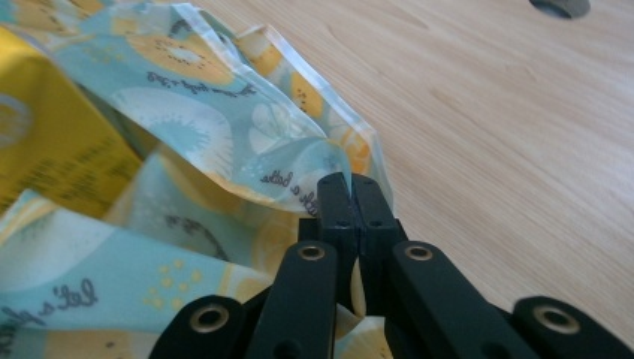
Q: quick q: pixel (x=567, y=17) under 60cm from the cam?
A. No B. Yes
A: B
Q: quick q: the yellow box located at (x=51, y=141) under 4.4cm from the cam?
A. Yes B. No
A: B
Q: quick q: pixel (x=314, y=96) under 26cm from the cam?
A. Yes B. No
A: A
